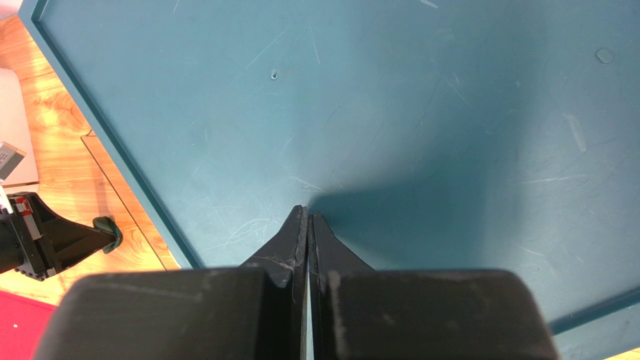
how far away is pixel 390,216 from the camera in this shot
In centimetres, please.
About 14.7 centimetres.
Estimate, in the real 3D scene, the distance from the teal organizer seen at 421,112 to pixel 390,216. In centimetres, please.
About 4.8 centimetres.
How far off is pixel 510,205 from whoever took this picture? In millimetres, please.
About 126 millimetres.
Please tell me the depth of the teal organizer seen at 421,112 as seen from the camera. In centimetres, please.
About 13.4 centimetres.
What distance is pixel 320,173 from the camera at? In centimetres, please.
About 15.7 centimetres.
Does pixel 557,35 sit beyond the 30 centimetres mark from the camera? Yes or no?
No.
